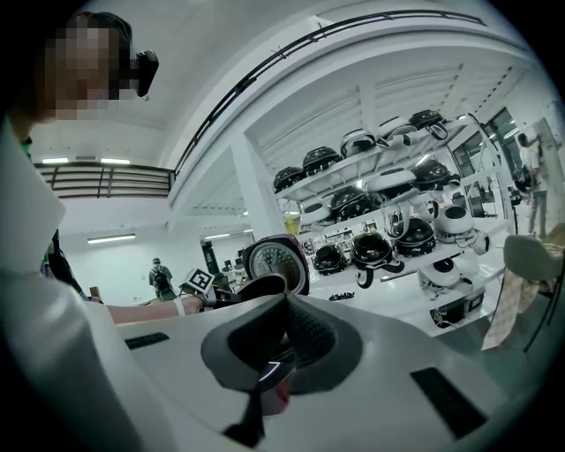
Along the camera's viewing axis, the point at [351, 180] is 1.357m out.
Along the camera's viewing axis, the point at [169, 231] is 3.255m out.
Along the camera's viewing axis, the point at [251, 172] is 1.165m out.
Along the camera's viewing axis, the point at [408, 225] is 0.686m out.
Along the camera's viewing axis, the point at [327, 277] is 1.145m out.
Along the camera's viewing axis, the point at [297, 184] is 1.066m out.
